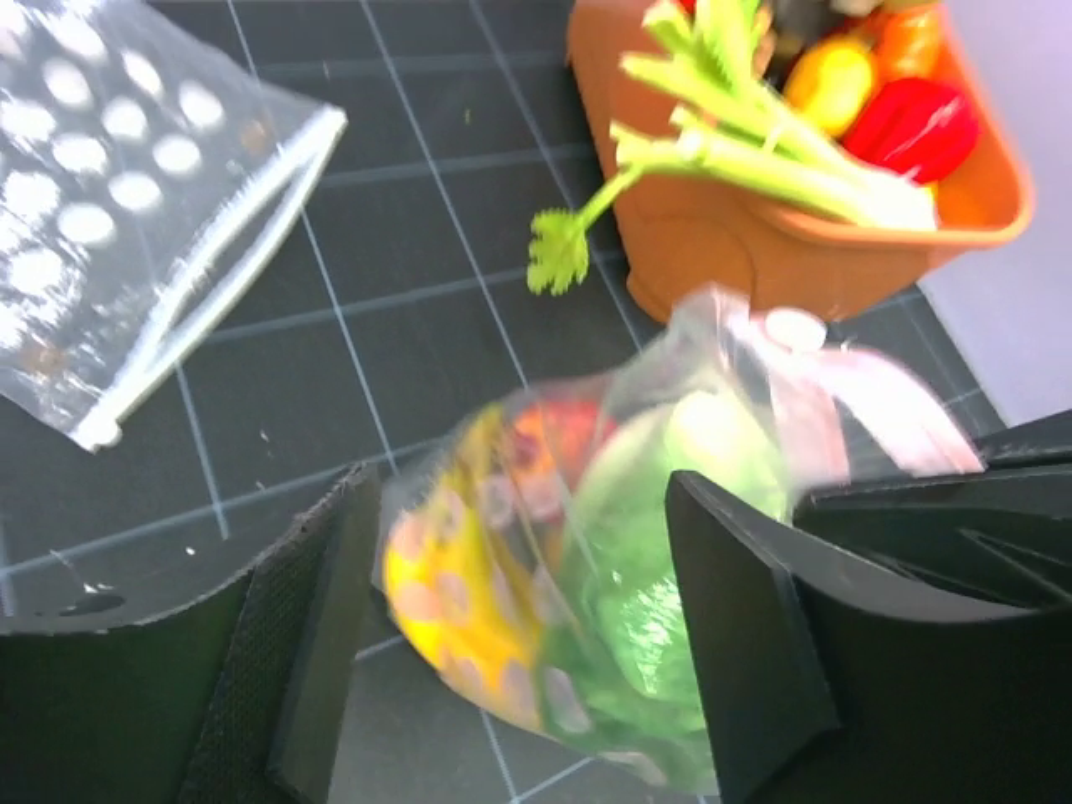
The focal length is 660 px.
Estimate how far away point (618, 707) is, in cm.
21.9
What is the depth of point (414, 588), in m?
0.327
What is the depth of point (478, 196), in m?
0.523
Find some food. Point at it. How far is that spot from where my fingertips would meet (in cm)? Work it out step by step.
Where the fingertips would meet: pixel (522, 486), depth ≈ 14.9 cm
Food: pixel (917, 129), depth ≈ 46.2 cm
Forward = object depth - fingertip depth = 46.2 - 14.9 = 31.3 cm
Right of the fingertips ≈ 27.3 cm
Down from the fingertips ≈ -21.4 cm
Total distance = sqrt(forward^2 + right^2 + down^2) = sqrt(31.3^2 + 27.3^2 + (-21.4)^2) = 46.7 cm
